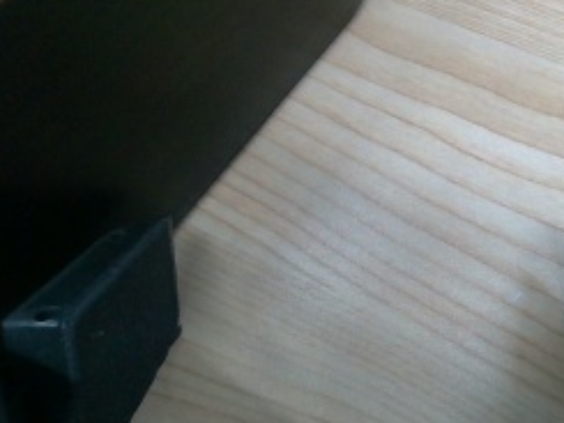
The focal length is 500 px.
(1) What's the camera-distance offset of the spot at (330, 256) beyond the spot at (164, 14) in millimetres? Reply in plain English.
Solution: Something like 27mm.
(2) Report the depth value at the spot at (252, 97). In millimetres, please. Reply in plain English.
Solution: Around 114mm.
(3) Measured from the camera, is the spot at (493, 235) farther than the spot at (479, 70)? True or false?
Solution: false
(4) Depth reading at the spot at (242, 148) in millimetres? Reply in plain English.
Solution: About 121mm from the camera.
(5) Say how far the spot at (252, 97) is from the spot at (479, 70). In millimetres, please. Reply in plain English.
Solution: Around 62mm.
(6) How far does the camera sit from the spot at (470, 152) in millimetres? Reply in plain English.
Solution: Maybe 117mm.
